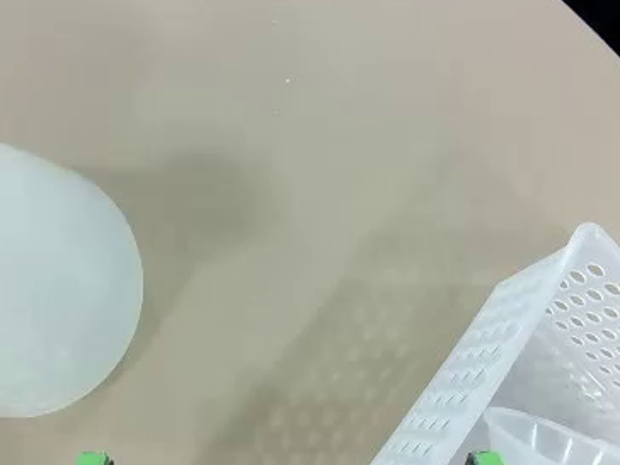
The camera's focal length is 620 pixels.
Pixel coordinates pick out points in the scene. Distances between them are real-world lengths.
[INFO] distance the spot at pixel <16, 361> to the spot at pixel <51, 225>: 0.048 m
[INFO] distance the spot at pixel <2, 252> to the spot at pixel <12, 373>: 0.074 m
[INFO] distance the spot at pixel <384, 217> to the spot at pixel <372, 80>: 0.070 m
